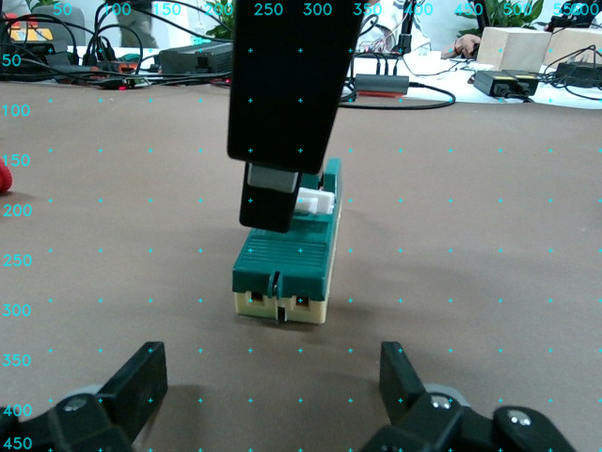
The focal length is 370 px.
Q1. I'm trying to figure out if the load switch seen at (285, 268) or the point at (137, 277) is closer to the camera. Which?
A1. load switch seen at (285, 268)

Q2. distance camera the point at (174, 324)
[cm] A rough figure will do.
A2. 17

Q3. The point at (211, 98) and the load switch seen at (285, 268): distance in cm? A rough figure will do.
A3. 50

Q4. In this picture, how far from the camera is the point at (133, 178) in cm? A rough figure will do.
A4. 32

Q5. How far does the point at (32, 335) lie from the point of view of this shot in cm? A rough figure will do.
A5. 17

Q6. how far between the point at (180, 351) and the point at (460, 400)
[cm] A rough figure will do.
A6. 12

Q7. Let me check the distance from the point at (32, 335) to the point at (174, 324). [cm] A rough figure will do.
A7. 6

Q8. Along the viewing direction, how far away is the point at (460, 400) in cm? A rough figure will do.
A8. 14

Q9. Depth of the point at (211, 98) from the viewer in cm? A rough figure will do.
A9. 59

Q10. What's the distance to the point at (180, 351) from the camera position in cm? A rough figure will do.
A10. 16

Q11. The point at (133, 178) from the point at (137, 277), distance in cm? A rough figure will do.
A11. 15

